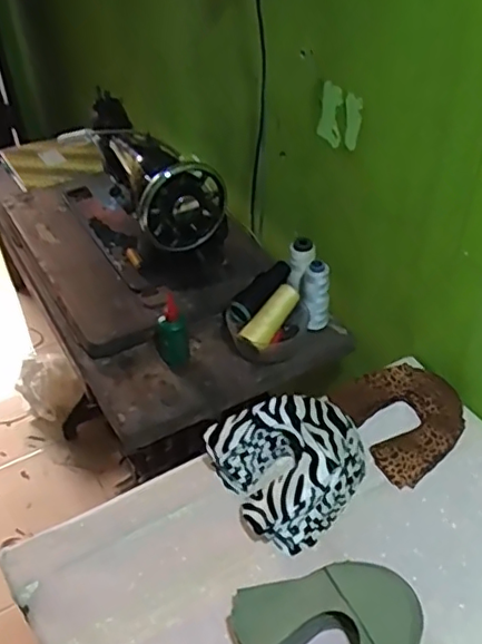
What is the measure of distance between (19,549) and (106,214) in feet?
2.313

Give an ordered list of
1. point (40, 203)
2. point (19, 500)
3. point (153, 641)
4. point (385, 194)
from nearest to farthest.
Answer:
point (153, 641)
point (385, 194)
point (40, 203)
point (19, 500)

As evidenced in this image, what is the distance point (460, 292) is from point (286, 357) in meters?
0.269

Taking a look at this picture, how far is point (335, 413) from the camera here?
31.31 inches

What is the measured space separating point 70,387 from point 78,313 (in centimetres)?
83.8

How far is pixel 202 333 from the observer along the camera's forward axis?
3.339 ft

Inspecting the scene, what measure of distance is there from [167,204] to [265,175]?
232 millimetres

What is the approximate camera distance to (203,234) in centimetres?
101.3

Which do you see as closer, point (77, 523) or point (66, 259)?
point (77, 523)

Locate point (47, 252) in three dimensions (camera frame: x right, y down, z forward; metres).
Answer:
(-0.359, -0.128, 1.203)

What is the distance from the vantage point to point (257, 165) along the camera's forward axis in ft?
3.611

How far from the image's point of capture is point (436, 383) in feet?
2.857

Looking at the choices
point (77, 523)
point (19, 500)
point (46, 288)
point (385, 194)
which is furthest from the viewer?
point (19, 500)

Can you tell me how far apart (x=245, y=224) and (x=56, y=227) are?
0.359 m

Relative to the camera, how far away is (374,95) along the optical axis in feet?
2.790

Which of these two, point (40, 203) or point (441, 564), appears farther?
point (40, 203)

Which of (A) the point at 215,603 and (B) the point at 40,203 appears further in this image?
(B) the point at 40,203

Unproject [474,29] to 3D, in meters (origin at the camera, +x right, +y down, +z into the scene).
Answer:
(0.232, -0.289, 0.655)

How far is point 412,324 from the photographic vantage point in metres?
0.931

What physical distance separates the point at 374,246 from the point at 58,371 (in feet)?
3.670

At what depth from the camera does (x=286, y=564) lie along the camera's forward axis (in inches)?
28.05

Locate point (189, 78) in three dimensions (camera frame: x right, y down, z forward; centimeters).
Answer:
(-9.9, -46.8, 127.1)

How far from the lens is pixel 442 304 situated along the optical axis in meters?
0.863
